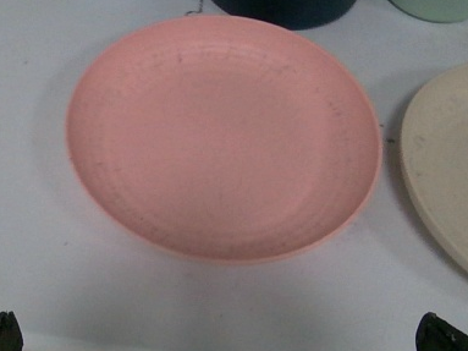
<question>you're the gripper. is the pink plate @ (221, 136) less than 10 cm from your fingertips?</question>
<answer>no</answer>
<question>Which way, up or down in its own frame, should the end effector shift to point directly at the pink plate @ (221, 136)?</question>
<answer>down</answer>
